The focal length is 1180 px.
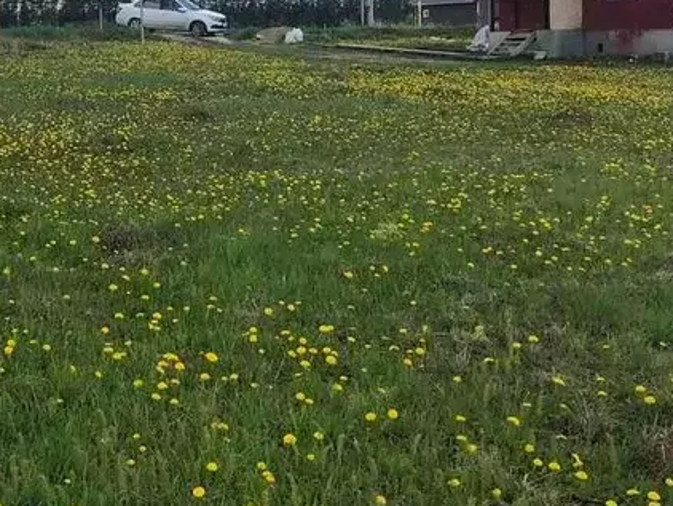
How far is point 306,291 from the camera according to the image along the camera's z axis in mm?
7882

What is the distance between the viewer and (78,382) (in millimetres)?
6036

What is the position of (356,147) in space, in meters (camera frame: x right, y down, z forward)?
(0.23, -1.28, 14.40)

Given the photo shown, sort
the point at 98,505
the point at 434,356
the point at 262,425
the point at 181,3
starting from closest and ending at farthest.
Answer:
the point at 98,505 → the point at 262,425 → the point at 434,356 → the point at 181,3

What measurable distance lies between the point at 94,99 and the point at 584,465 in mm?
14551

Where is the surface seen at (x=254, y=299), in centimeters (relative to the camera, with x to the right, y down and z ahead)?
(-53, 30, 765)

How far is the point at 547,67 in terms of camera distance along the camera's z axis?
1283 inches

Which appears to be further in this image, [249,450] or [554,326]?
[554,326]

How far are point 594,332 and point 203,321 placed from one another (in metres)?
2.37

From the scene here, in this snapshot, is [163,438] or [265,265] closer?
[163,438]

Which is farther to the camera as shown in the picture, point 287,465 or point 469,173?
point 469,173

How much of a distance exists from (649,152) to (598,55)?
22.9 m

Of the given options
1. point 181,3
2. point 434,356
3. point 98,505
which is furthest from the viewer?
point 181,3

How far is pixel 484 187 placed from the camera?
1163 centimetres

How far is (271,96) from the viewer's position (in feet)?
67.0

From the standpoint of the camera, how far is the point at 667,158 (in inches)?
559

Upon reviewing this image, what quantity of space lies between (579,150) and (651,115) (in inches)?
197

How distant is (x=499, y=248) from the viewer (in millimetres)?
9263

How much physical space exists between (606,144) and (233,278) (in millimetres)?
8595

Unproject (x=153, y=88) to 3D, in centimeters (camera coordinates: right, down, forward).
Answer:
(-335, -302, 2137)

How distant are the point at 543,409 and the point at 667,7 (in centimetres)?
3065

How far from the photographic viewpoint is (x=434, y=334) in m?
7.27

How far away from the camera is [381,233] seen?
9240 millimetres
